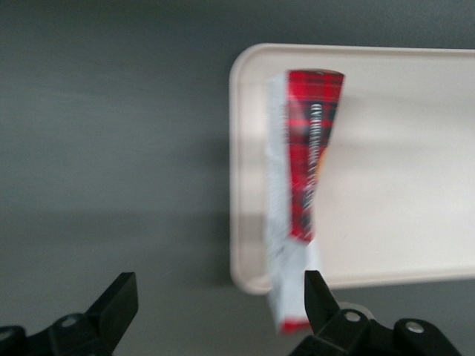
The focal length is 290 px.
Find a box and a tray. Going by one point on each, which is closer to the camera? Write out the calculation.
Box: pixel (303, 178), depth ≈ 19.1 cm
Tray: pixel (401, 164), depth ≈ 31.8 cm
Compare the depths: 19.1 < 31.8
Answer: box
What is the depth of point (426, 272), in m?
0.359
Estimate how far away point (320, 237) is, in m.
0.329
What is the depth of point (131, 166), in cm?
28.8
